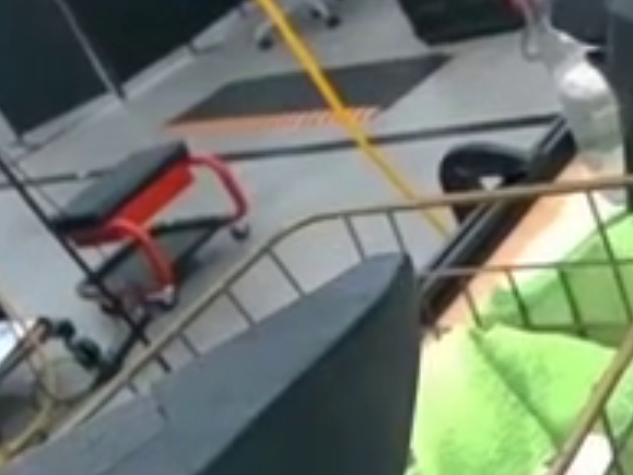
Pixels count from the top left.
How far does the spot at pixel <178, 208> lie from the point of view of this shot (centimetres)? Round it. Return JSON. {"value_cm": 330}
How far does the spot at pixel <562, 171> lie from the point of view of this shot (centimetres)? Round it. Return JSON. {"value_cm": 70}
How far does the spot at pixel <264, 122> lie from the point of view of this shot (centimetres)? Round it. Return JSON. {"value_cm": 424}
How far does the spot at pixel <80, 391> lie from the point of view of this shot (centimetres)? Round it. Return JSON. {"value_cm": 283}
